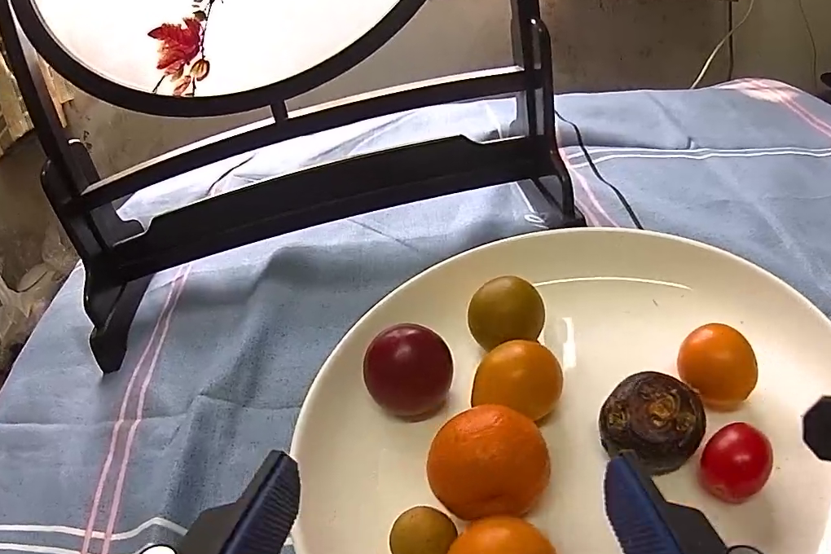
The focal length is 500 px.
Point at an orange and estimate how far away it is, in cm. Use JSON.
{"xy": [487, 463], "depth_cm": 16.2}
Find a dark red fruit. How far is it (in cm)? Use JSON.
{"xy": [406, 363], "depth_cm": 21.4}
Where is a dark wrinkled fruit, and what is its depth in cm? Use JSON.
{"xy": [654, 415], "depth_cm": 18.3}
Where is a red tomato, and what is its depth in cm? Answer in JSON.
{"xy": [736, 463], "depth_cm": 16.0}
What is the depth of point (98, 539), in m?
0.194
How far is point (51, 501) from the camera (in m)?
0.209
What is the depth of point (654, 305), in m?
0.257
